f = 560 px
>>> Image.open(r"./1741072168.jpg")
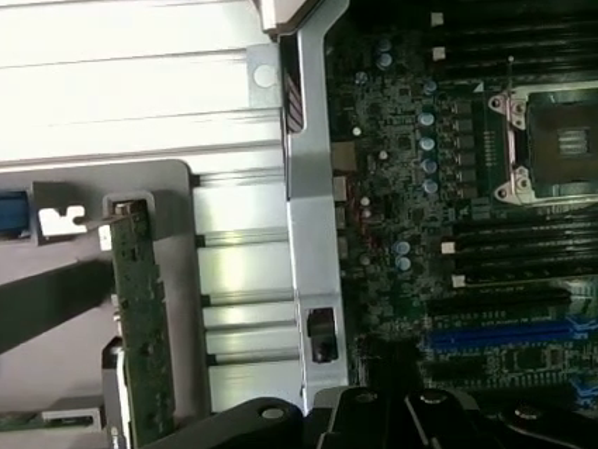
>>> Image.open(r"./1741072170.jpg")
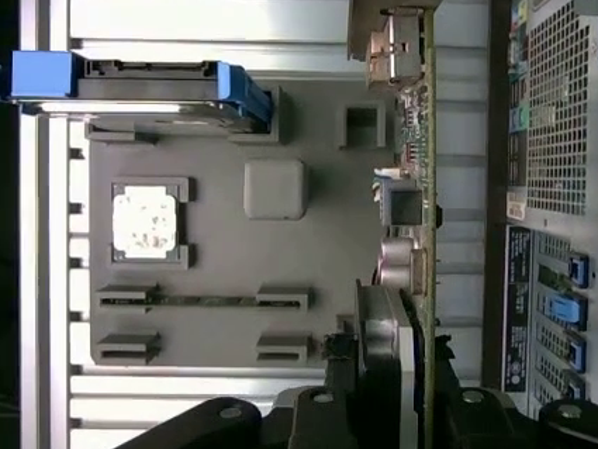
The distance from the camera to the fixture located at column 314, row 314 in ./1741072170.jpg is forty-one centimetres.
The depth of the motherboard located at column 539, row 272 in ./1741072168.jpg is thirty-three centimetres.
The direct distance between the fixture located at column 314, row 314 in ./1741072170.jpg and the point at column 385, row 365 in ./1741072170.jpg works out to twenty-nine centimetres.
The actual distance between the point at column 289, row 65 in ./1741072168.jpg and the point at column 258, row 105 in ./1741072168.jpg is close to sixteen centimetres.
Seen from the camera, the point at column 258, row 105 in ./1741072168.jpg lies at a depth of thirty-six centimetres.
